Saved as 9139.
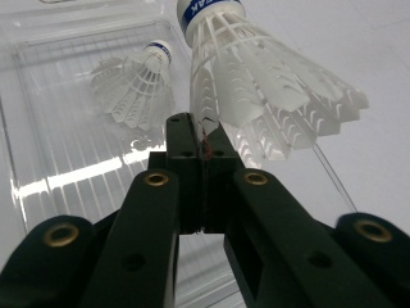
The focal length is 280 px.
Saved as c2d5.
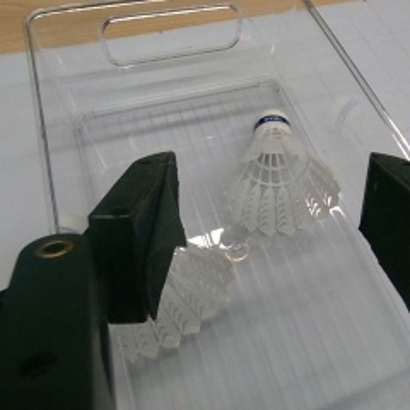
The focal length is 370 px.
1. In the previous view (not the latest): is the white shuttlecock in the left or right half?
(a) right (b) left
b
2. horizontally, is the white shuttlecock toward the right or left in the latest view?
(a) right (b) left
a
